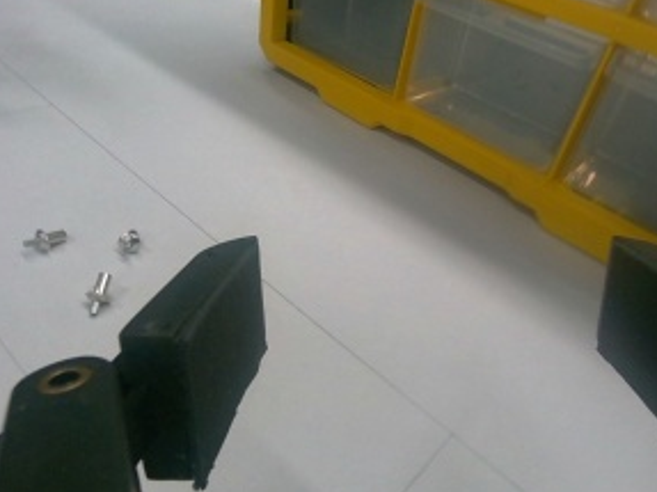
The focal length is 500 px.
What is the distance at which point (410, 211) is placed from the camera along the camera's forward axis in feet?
0.94

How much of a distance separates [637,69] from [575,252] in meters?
0.10

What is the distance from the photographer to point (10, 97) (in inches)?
12.81

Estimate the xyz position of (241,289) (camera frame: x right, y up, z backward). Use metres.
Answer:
(-0.015, -0.008, -0.089)

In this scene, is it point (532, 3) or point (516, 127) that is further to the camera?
point (516, 127)

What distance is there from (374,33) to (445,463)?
0.915ft

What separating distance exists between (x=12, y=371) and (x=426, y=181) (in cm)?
23.0

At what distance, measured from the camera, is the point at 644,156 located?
0.24 m

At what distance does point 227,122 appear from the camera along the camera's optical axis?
0.34 meters

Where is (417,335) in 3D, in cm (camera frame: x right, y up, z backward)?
(4.0, -3.9, -21.6)

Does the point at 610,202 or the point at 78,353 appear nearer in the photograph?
the point at 78,353

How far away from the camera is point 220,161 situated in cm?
30.4

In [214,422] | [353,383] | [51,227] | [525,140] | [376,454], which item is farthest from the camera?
[525,140]

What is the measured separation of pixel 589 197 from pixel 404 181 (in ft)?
0.36

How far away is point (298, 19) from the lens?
387 millimetres

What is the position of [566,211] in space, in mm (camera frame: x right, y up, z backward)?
(137, 20, -272)

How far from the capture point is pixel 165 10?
1.598ft

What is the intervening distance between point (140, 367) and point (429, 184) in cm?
26.4

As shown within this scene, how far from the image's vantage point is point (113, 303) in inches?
8.37

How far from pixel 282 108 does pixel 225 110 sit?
4.1cm

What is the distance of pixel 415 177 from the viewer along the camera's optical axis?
0.32 metres

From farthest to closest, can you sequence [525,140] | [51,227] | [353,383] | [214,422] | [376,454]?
1. [525,140]
2. [51,227]
3. [353,383]
4. [376,454]
5. [214,422]

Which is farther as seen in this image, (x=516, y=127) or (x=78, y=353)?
(x=516, y=127)
